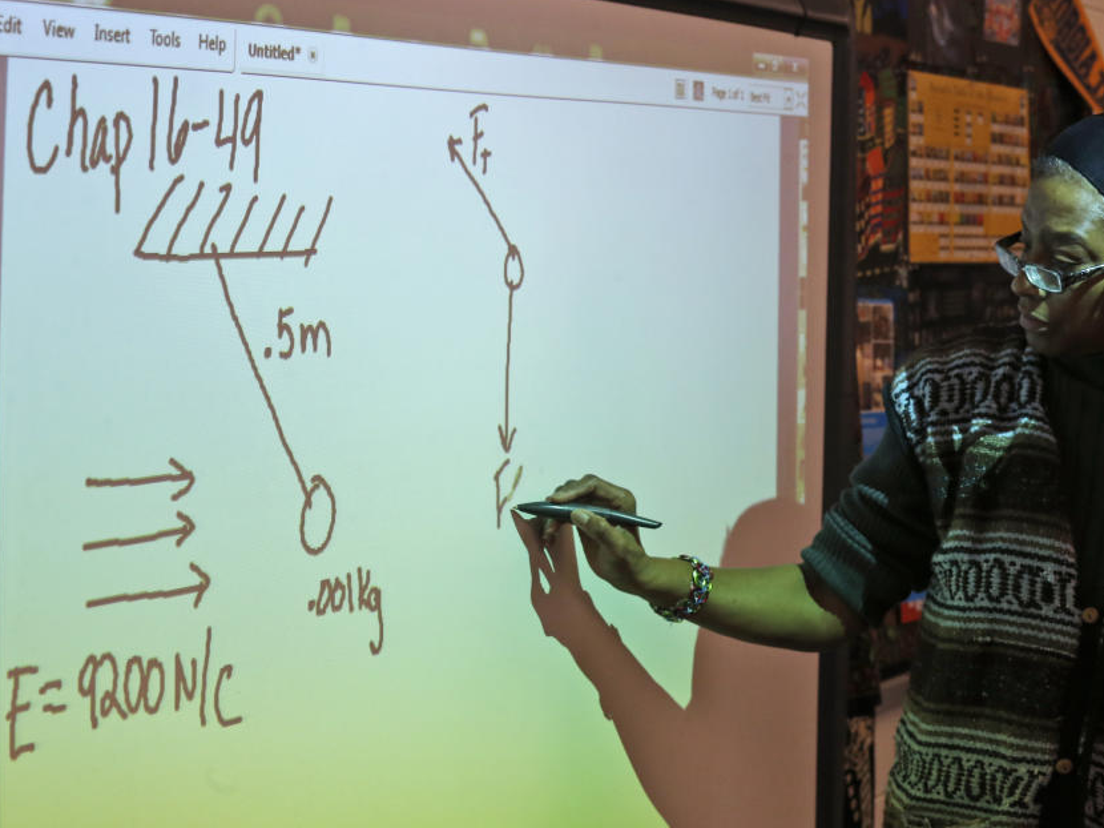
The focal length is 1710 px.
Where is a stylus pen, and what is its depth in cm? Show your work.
Pixel: (597, 510)
Edge pixels: (515, 506), (659, 522)
Apparent size = sqrt((659 - 515)^2 + (522 - 506)^2) = 145 px
Physical size ≈ 15.2 cm
Depth = focal length * physical size / apparent size = 1710 * 15.2 / 145 = 179.3 cm
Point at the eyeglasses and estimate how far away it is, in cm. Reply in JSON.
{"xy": [1047, 273], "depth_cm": 176.6}
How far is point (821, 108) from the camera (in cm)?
205.7
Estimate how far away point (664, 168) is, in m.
1.91
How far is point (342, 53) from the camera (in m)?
1.68
